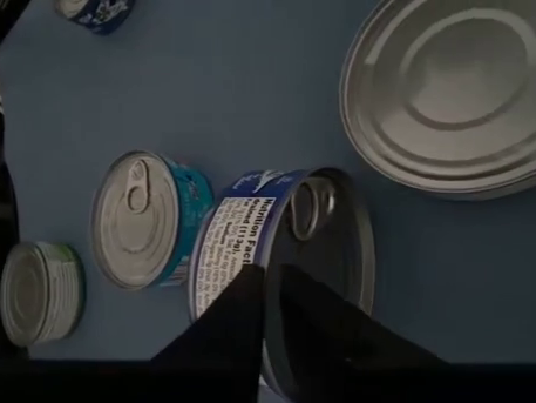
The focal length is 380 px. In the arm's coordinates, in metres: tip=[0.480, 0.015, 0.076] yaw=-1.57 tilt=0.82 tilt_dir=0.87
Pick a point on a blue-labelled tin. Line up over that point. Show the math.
Blue-labelled tin: at (154, 199)
Going straight down, the gripper lands at: (352, 275)
Error right in the image ≈ -0.115 m
Error up in the image ≈ 0.042 m
Image right, in the arm's axes = (cos(yaw), sin(yaw)) = (cos(-1.57), sin(-1.57)) = (0.001, -1.000)
Image up, in the arm's axes = (-sin(yaw), cos(yaw)) = (1.000, 0.001)
Move = error right · image right + error up · image up = -0.115 · (0.001, -1.000) + 0.042 · (1.000, 0.001) = (0.042, 0.115) m
Goal = tip + move = (0.480, 0.015) + (0.042, 0.115) = (0.522, 0.130) m
Distance to move = √(0.042² + 0.115²) = 0.122 m
Lined up to begin with (within 0.02 m)? 0.122 ≥ 0.02, so no
